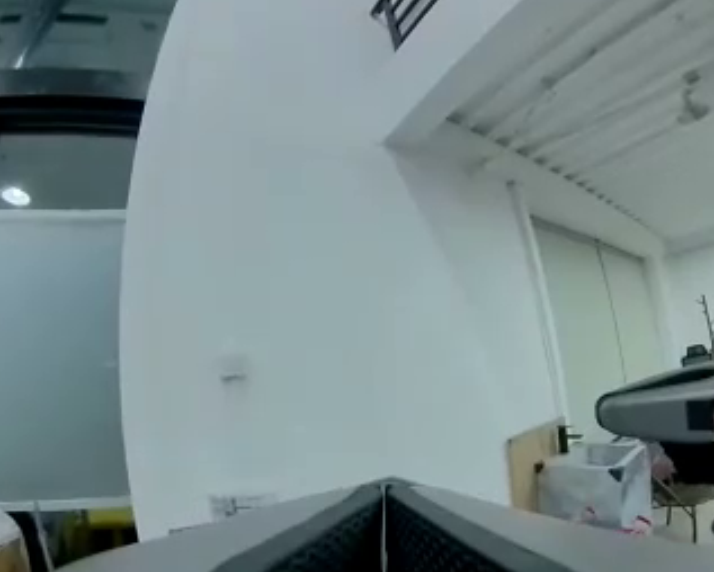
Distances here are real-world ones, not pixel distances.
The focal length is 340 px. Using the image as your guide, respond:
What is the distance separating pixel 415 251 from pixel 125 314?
4.352 ft

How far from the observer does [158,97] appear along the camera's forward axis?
4.316 feet

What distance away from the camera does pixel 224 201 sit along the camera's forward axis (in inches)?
52.50

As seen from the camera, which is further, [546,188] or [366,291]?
[546,188]

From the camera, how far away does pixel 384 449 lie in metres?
1.34

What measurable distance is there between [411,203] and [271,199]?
769 millimetres

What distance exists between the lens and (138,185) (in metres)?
1.18

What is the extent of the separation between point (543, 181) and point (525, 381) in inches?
66.74

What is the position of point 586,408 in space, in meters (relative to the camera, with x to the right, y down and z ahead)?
(1.944, 1.015, 2.392)

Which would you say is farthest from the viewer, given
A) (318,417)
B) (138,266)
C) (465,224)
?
(465,224)

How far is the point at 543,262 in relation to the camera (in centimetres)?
262.4

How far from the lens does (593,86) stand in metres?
1.69

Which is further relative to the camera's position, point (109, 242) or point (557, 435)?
point (557, 435)

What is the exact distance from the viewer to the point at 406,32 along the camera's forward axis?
6.530 ft

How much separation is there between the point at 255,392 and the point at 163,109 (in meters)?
1.27

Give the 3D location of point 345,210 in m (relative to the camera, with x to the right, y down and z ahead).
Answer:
(-0.055, -0.361, 1.606)

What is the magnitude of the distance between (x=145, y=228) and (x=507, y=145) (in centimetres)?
236.9

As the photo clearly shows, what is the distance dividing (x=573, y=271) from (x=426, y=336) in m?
2.15

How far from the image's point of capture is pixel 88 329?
123.4cm

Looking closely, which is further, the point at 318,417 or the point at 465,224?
the point at 465,224

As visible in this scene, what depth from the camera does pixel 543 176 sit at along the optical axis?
8.422 feet

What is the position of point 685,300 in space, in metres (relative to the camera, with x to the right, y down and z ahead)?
(4.695, 0.105, 3.652)

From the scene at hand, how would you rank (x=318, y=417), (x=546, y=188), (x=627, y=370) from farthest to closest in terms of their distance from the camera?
(x=627, y=370) → (x=546, y=188) → (x=318, y=417)
